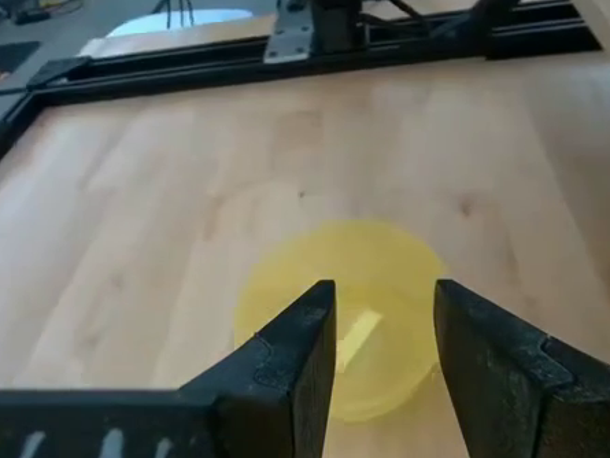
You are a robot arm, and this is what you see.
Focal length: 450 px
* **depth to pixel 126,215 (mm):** 393
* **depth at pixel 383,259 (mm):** 274
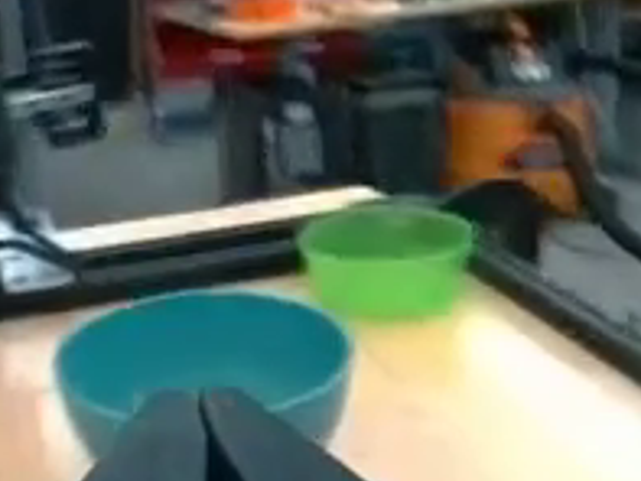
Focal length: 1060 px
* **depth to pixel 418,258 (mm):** 698
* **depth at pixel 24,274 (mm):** 754
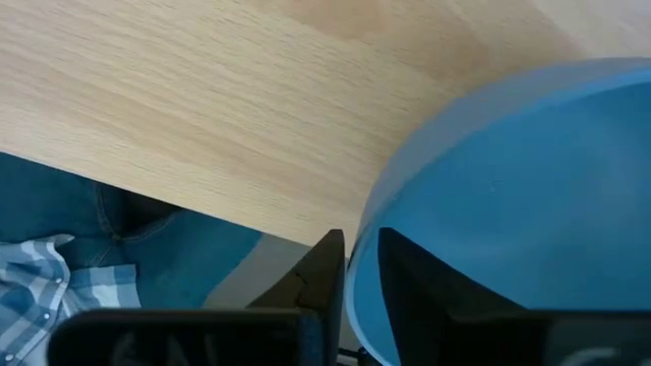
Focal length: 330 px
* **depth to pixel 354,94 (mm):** 142
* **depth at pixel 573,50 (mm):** 126
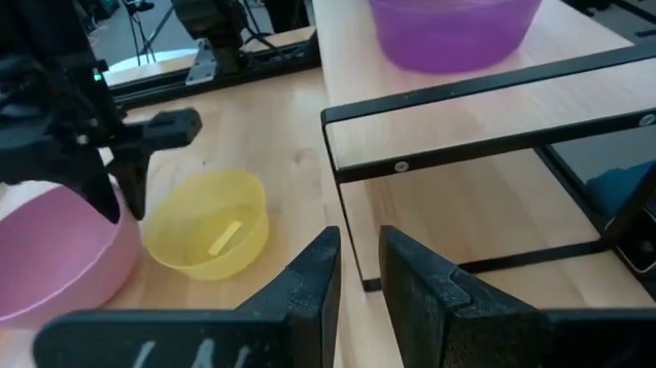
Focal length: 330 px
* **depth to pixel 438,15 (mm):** 193
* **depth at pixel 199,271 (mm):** 296
